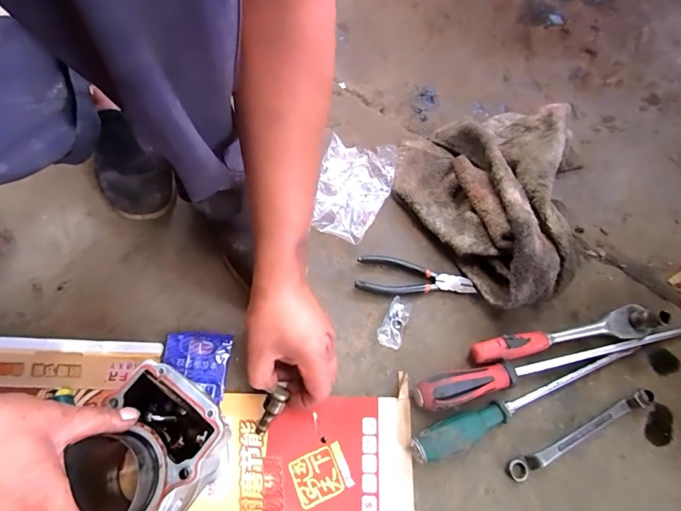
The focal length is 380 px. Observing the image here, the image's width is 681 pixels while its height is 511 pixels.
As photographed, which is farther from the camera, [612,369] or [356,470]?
[612,369]

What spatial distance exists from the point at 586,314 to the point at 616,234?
6.19 inches

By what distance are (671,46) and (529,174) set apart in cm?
47.2

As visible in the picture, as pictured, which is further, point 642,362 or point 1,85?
point 642,362

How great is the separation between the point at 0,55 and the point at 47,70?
38mm

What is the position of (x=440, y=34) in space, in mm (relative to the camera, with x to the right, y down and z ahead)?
(180, -399, 685)

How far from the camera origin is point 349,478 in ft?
1.296

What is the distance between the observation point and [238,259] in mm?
447

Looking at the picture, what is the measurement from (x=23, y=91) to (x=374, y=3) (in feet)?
2.067

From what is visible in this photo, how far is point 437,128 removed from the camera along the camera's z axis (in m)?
0.628

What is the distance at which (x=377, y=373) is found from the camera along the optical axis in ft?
1.449

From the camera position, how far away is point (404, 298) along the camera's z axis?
47.2cm

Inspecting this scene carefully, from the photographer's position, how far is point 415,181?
54.4cm

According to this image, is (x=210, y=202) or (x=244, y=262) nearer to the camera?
(x=210, y=202)

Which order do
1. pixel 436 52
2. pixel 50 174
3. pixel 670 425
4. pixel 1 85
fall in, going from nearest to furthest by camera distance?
1. pixel 1 85
2. pixel 670 425
3. pixel 50 174
4. pixel 436 52

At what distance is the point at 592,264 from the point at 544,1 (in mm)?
546

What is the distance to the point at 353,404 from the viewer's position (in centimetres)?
42.1

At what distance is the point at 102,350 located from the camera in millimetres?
432

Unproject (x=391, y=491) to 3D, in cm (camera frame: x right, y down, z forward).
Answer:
(5.3, 24.5, 39.2)

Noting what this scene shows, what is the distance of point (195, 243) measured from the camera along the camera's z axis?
0.508 metres

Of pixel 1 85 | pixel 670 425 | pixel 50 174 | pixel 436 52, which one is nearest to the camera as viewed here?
pixel 1 85

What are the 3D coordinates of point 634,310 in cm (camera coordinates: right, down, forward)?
(37.0, 7.0, 47.7)

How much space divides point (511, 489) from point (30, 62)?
0.674 m
